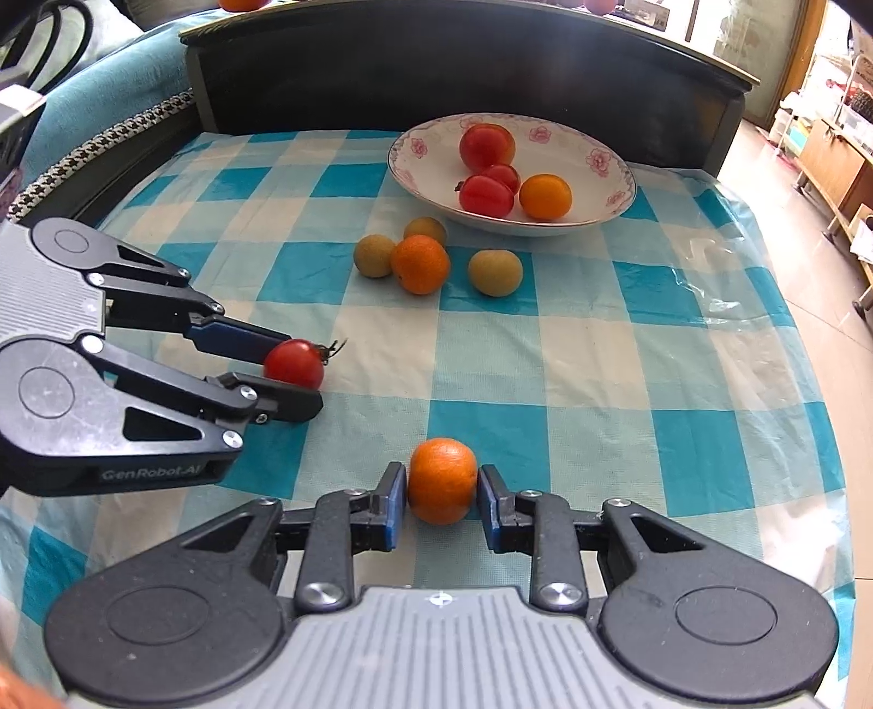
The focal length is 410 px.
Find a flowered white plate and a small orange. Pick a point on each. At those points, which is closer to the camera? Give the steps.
Flowered white plate: at (425, 163), depth ≈ 28.8 cm
Small orange: at (441, 493), depth ≈ 12.7 cm
Depths: 12.7 < 28.8
Answer: small orange
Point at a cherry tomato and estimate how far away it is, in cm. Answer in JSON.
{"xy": [483, 195], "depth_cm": 23.9}
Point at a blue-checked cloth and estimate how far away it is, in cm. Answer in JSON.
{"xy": [644, 365], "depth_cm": 20.1}
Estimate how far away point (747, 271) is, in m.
0.230
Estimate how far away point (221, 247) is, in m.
0.252
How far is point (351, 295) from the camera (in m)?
0.230
